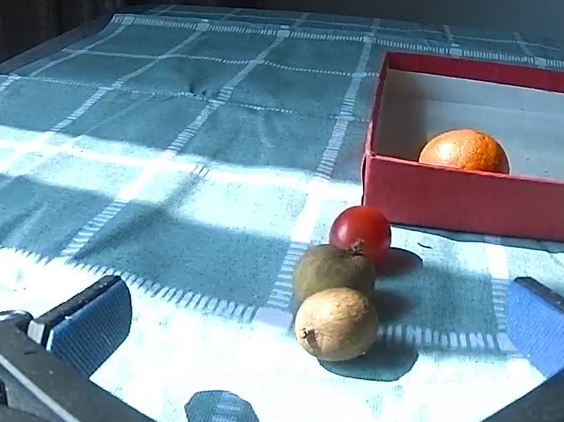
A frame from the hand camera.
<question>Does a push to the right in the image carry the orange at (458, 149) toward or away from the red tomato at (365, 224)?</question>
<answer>away from</answer>
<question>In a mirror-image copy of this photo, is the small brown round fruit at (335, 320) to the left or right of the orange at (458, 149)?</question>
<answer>right</answer>
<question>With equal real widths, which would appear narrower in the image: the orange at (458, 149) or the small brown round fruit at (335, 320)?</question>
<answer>the orange</answer>
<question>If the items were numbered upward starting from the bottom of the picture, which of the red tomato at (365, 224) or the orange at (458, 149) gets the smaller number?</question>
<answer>the red tomato</answer>
